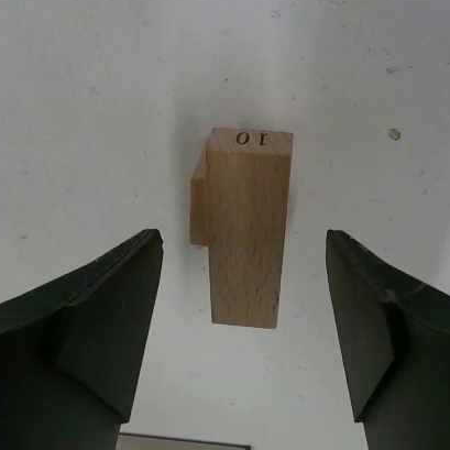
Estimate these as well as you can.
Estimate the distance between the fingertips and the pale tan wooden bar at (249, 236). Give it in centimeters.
1.5 cm.
